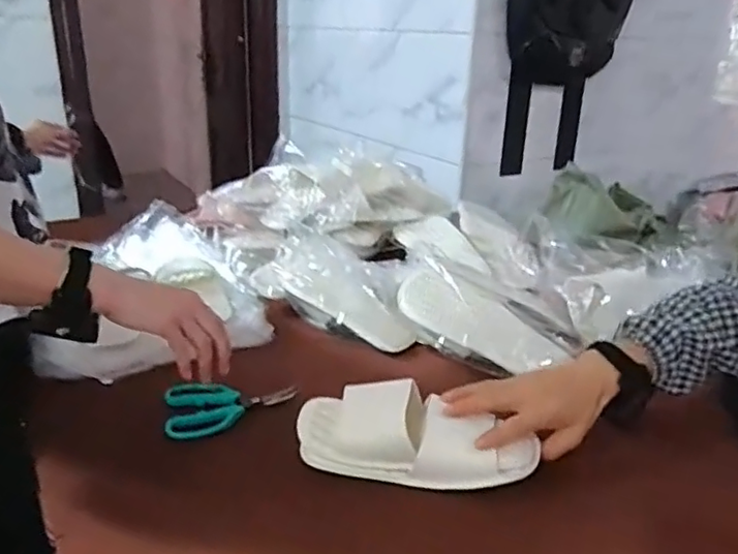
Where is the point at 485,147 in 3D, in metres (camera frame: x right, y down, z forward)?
(0.413, -0.460, 2.216)

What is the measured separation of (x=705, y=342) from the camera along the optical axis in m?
0.678

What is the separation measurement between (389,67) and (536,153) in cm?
68.4

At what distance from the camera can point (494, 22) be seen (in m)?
1.991

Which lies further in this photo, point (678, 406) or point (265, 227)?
point (265, 227)

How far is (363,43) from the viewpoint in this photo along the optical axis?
263.3 cm

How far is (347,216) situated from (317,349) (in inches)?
15.49

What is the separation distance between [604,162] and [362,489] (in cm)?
248.3

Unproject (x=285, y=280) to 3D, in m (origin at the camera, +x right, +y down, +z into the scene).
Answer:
(-0.125, 0.005, 0.939)

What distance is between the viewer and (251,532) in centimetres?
51.5

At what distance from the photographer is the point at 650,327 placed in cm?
69.2

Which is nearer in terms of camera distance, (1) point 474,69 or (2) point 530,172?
(1) point 474,69

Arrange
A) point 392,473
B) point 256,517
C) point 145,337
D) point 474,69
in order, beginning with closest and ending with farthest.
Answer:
point 256,517 → point 392,473 → point 145,337 → point 474,69

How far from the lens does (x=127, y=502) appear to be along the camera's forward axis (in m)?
0.542

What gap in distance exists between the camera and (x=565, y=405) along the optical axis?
64.1 centimetres

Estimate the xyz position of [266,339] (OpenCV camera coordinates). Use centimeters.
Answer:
(-14.7, 8.9, 89.3)

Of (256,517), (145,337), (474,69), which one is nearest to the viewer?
(256,517)

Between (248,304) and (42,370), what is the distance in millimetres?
289

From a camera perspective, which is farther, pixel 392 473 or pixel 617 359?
pixel 617 359

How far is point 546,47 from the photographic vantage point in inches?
82.30

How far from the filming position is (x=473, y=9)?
2088 mm

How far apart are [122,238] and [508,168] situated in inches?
60.54

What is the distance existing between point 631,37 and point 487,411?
7.852ft
